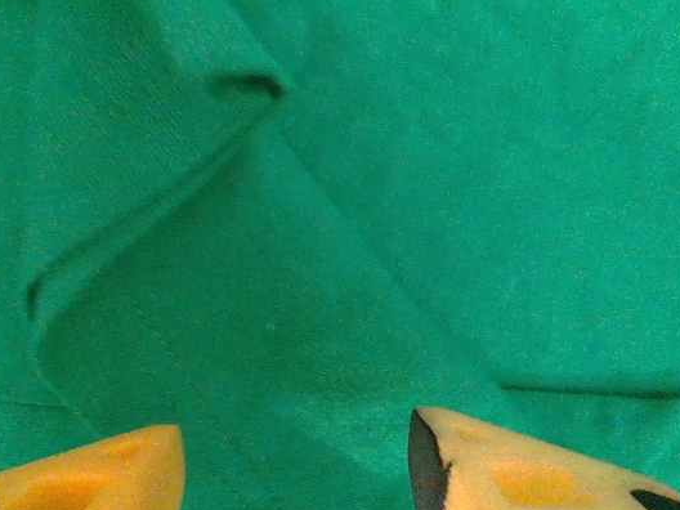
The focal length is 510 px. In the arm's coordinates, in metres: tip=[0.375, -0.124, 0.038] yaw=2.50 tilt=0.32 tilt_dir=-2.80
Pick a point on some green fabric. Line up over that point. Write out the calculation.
Green fabric: at (271, 196)
Going straight down, the gripper lands at: (281, 392)
Gap right in the image: about -0.002 m
Gap up in the image: about 0.042 m
Image right, in the arm's axes = (cos(yaw), sin(yaw)) = (cos(2.50), sin(2.50)) = (-0.801, 0.598)
Image up, in the arm's axes = (-sin(yaw), cos(yaw)) = (-0.598, -0.801)
Move = gap right * image right + gap up * image up = -0.002 * (-0.801, 0.598) + 0.042 * (-0.598, -0.801) = (-0.024, -0.035) m
Target = tip + move = (0.375, -0.124) + (-0.024, -0.035) = (0.351, -0.159) m
Distance to move = sqrt((-0.024)^2 + (-0.035)^2) = 0.042 m
Lined up to begin with (within 0.02 m)? 0.042 >= 0.02, so no
